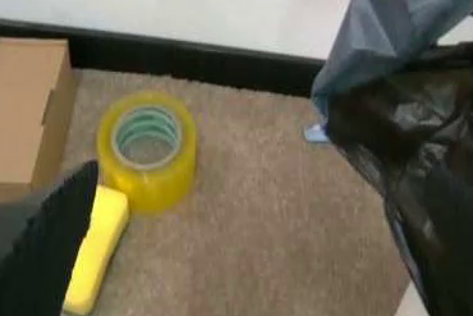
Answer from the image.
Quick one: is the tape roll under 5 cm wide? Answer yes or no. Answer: No
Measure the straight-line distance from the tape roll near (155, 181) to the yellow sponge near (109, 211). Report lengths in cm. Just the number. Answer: 5.7
